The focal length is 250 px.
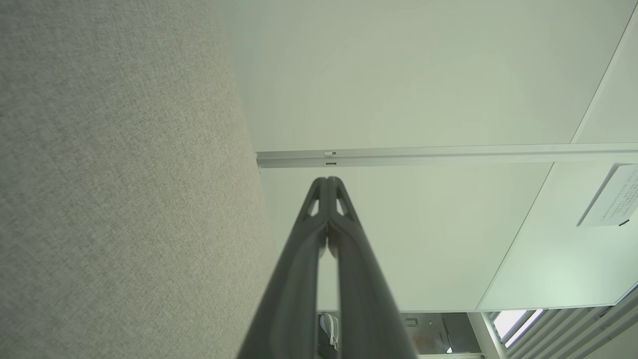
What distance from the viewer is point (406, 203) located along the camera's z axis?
82.5cm

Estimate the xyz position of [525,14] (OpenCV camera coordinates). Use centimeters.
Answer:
(47.5, -36.7, 53.5)

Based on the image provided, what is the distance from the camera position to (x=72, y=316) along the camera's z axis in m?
0.119

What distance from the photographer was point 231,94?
315 millimetres

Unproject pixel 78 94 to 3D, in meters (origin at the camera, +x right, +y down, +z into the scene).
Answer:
(-0.130, -0.042, 0.125)

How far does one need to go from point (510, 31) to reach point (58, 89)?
785mm

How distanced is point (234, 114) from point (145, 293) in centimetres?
22.4

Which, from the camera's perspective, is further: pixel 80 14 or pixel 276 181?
pixel 276 181

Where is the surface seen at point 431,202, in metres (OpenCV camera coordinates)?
(0.376, 0.096, 0.818)

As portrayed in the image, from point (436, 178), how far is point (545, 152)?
0.320 meters

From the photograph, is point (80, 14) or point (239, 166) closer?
point (80, 14)

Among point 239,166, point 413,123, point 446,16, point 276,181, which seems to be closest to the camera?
point 239,166

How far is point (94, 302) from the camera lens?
0.434 feet

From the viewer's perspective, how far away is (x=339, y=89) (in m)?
0.619

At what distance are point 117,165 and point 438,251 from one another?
3.413ft

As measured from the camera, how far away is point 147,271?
0.170m

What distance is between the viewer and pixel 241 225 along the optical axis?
1.086ft

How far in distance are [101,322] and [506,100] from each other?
2.778 ft

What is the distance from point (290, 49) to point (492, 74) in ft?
1.661

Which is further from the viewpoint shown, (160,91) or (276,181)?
(276,181)

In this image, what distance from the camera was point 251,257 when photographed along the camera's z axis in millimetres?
360

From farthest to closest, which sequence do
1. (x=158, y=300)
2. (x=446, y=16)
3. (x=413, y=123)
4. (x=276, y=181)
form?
(x=276, y=181) → (x=413, y=123) → (x=446, y=16) → (x=158, y=300)

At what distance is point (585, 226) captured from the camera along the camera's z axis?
0.865 metres
